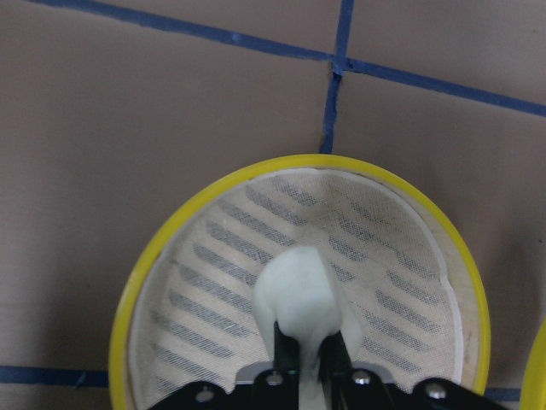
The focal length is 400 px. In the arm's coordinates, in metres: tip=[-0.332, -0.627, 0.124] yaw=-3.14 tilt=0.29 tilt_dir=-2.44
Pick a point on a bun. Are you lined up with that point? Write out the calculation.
Bun: at (299, 293)
Spot straight below the gripper: (304, 347)
Gap right in the picture ≈ 0.006 m
Gap up in the picture ≈ 0.018 m
Picture right, in the arm's axes = (cos(yaw), sin(yaw)) = (cos(-3.14), sin(-3.14)) = (-1.000, -0.002)
Picture up, in the arm's axes = (-sin(yaw), cos(yaw)) = (0.002, -1.000)
Move = gap right × picture right + gap up × picture up = 0.006 × (-1.000, -0.002) + 0.018 × (0.002, -1.000) = (-0.006, -0.018) m
New position = tip + move = (-0.332, -0.627) + (-0.006, -0.018) = (-0.338, -0.645) m
Length of the move = √((-0.006)² + (-0.018)²) = 0.019 m
Lined up (within 0.02 m)? 0.019 < 0.02, so yes
